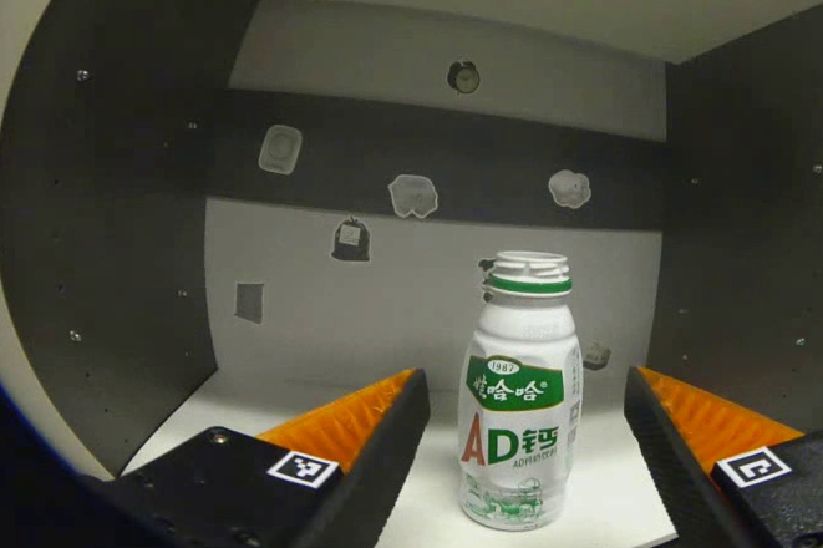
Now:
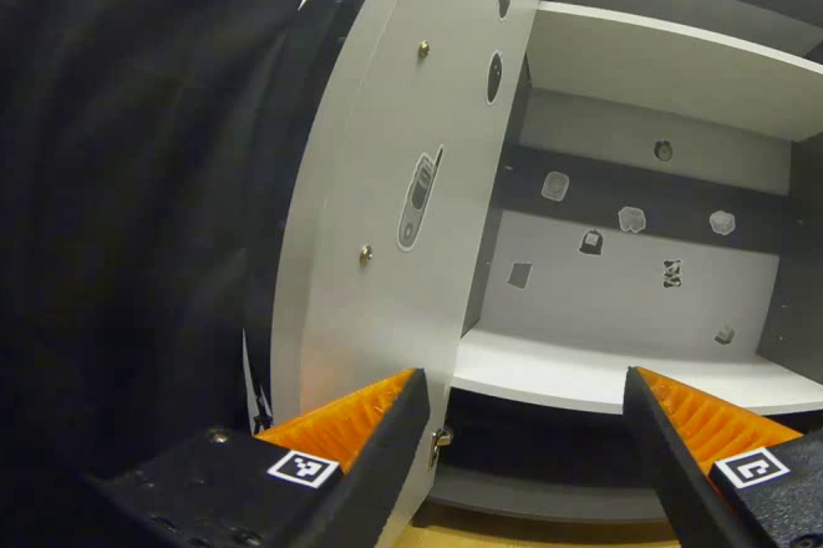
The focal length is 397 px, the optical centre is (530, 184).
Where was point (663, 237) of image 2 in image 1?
[467, 221]
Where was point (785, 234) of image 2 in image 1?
[669, 201]
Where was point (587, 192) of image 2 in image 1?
[338, 156]
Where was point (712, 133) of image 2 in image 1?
[545, 50]
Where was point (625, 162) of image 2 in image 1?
[397, 99]
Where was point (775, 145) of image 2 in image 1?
[640, 67]
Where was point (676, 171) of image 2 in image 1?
[487, 109]
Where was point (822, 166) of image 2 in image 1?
[726, 96]
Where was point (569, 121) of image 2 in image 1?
[308, 40]
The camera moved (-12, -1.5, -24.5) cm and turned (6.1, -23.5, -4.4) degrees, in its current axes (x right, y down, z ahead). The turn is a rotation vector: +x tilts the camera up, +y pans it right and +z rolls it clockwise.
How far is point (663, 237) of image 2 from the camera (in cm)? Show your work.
Match in image 1: (467, 221)
Lens distortion: too large to triangulate
Depth: about 60.6 cm
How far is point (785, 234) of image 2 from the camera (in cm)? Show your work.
Match in image 1: (669, 201)
Lens distortion: too large to triangulate
Depth: about 58.6 cm
